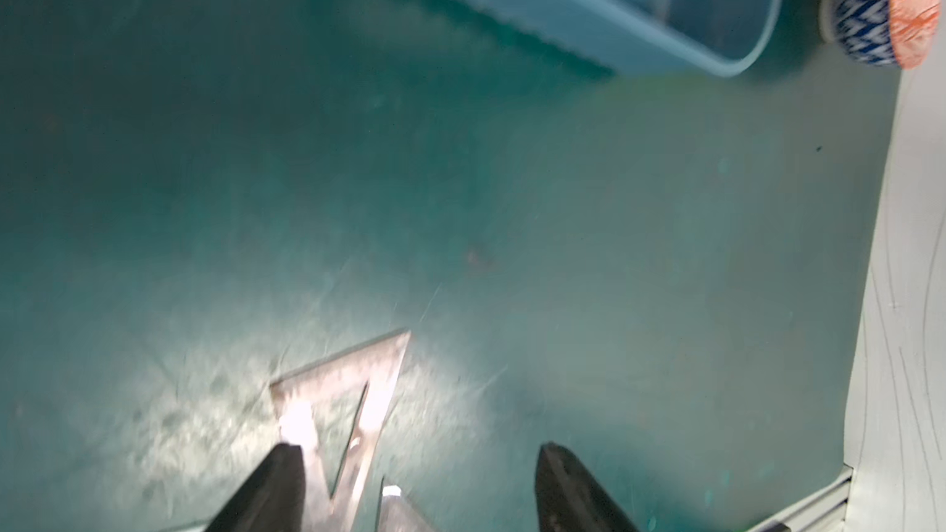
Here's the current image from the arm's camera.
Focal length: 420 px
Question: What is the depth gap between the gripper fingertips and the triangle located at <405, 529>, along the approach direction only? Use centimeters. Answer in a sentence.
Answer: The approach-axis offset between the TCP and the triangle located at <405, 529> is 7.2 centimeters.

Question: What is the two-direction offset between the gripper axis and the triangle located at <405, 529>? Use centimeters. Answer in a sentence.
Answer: The alignment correction needed for the triangle located at <405, 529> in the gripper frame is 1.0 centimeters left and 14.7 centimeters down.

